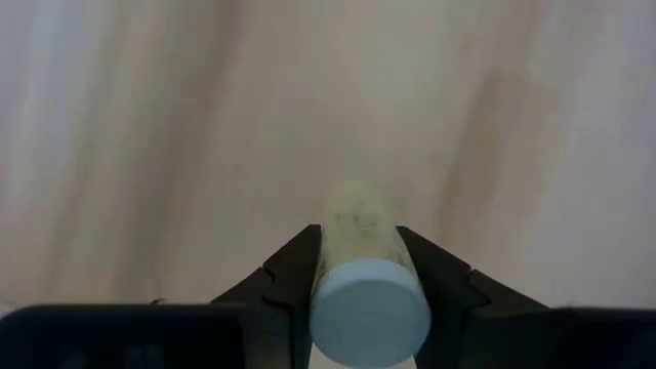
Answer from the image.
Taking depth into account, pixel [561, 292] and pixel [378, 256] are 14.8 centimetres apart.
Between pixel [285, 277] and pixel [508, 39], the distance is 14.7 centimetres.
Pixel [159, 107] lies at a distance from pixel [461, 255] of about 15.5 centimetres.
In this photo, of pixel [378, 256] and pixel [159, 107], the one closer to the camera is pixel [378, 256].
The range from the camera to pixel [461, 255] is 16.0 centimetres.
